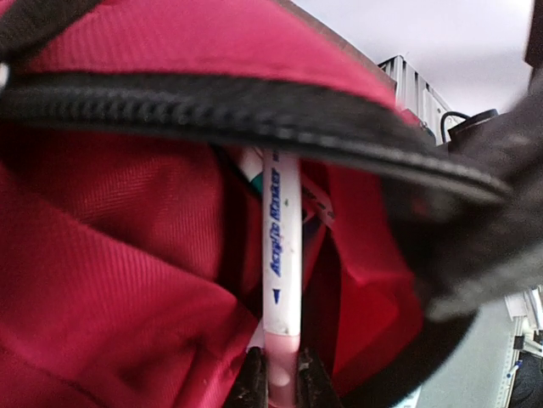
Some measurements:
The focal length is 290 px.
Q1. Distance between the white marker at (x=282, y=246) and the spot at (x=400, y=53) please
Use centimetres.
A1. 43.5cm.

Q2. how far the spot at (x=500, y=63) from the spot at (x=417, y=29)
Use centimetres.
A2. 15.3cm.

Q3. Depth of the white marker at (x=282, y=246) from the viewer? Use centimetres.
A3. 8.4cm.

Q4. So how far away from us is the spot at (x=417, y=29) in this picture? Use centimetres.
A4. 32.7cm.

